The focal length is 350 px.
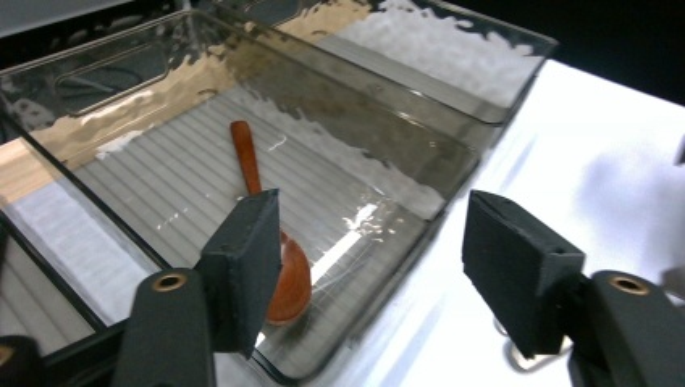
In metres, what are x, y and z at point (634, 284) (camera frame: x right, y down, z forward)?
(0.054, 0.017, 0.064)

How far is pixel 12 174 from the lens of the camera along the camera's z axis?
0.236 metres

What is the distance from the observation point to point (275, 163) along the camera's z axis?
0.921 feet

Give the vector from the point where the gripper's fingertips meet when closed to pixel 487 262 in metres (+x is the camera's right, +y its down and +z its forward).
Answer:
(0.027, 0.010, -0.025)

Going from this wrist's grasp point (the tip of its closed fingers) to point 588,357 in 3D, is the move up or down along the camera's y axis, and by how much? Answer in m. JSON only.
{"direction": "down", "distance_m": 0.023}

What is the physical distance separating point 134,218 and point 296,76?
150 mm

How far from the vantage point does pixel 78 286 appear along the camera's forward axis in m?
0.205

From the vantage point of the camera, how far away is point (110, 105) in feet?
0.884

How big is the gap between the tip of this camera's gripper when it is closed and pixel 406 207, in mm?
152

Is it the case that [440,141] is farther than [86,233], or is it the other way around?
[86,233]

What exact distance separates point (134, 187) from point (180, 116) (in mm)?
85

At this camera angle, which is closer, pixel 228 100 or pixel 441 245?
pixel 441 245

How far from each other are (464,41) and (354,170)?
17.7 cm

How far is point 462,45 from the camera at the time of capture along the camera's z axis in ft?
1.114

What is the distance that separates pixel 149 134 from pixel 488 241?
0.293 m

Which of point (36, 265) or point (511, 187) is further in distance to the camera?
point (511, 187)

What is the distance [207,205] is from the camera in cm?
25.1

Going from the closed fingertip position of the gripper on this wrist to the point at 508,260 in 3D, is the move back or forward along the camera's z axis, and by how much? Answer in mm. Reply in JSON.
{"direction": "back", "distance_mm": 33}

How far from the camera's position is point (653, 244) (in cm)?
25.9

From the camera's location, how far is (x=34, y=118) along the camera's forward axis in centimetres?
23.3

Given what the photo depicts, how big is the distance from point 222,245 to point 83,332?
177mm

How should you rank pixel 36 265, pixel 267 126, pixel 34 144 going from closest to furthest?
pixel 34 144 → pixel 36 265 → pixel 267 126

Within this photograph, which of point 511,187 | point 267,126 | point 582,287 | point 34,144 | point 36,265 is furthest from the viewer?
point 267,126

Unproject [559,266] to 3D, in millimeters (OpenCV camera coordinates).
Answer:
(43, 14, 69)

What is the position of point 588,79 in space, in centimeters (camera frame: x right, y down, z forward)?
(28.2, -13.1, 39.9)

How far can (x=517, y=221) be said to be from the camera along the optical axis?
3.18 inches
